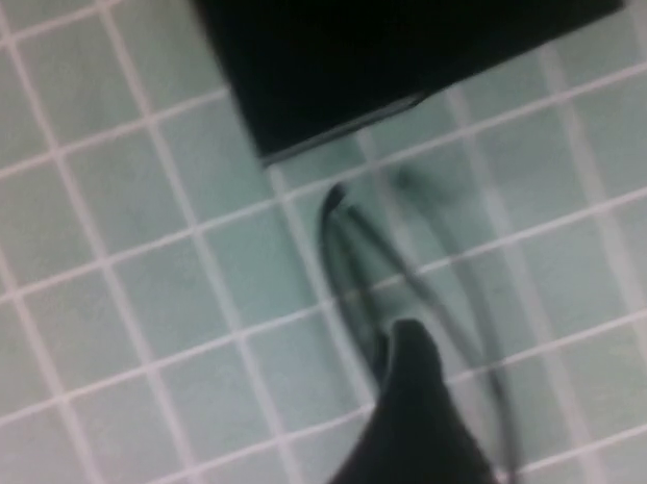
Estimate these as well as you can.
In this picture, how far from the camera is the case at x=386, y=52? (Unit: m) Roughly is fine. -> 0.24 meters
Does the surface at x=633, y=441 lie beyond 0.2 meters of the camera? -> Yes
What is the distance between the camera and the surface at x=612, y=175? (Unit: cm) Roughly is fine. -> 26 centimeters
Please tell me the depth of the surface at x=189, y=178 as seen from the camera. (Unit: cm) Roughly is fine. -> 26 centimeters
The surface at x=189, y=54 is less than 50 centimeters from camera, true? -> Yes
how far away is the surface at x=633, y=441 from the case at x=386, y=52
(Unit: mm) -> 190 millimeters
